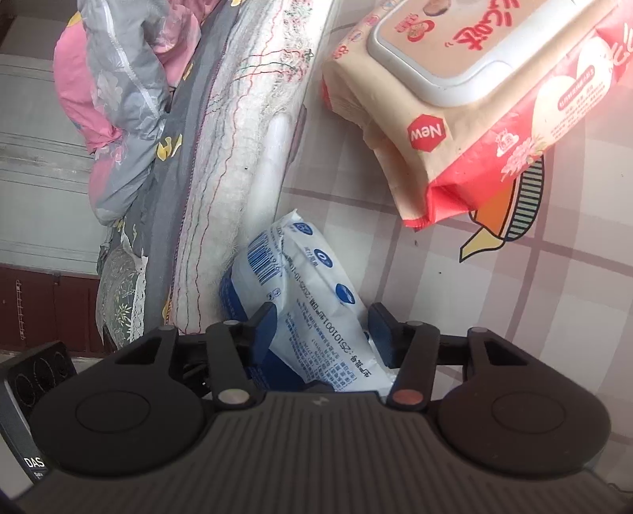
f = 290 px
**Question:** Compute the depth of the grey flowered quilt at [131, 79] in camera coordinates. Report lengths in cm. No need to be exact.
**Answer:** 43 cm.

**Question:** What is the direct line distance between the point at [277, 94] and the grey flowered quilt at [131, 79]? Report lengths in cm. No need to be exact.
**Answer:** Close to 46 cm.

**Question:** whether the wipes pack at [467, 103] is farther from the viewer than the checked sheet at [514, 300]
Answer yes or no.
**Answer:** No

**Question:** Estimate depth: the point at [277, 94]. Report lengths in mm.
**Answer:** Around 215 mm.

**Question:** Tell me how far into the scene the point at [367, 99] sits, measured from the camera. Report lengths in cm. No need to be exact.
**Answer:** It's about 13 cm away.

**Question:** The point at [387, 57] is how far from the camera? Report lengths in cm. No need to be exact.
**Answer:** About 11 cm.

